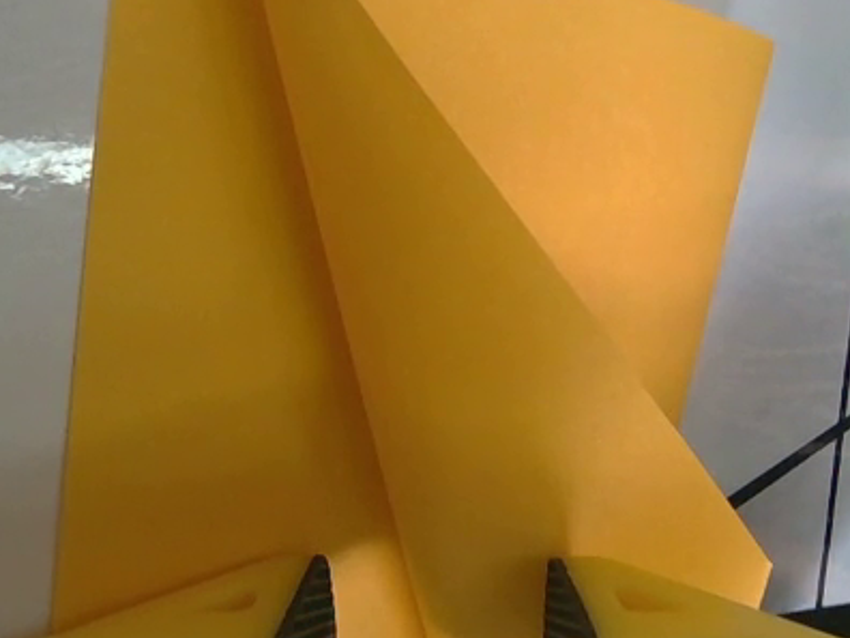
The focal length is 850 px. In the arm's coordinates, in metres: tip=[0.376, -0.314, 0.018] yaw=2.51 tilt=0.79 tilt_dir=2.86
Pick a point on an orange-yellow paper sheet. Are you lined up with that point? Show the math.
Orange-yellow paper sheet: at (413, 194)
Where the gripper would land if it went straight down: (415, 580)
Error right in the picture ≈ -0.004 m
Error up in the picture ≈ 0.044 m
Picture right, in the arm's axes = (cos(yaw), sin(yaw)) = (cos(2.51), sin(2.51)) = (-0.807, 0.590)
Picture up, in the arm's axes = (-sin(yaw), cos(yaw)) = (-0.590, -0.807)
Move = error right * picture right + error up * picture up = -0.004 * (-0.807, 0.590) + 0.044 * (-0.590, -0.807) = (-0.023, -0.038) m
New position = tip + move = (0.376, -0.314) + (-0.023, -0.038) = (0.353, -0.352) m
Length of the move = sqrt((-0.023)^2 + (-0.038)^2) = 0.044 m
Lined up (within 0.02 m)? 0.044 >= 0.02, so no
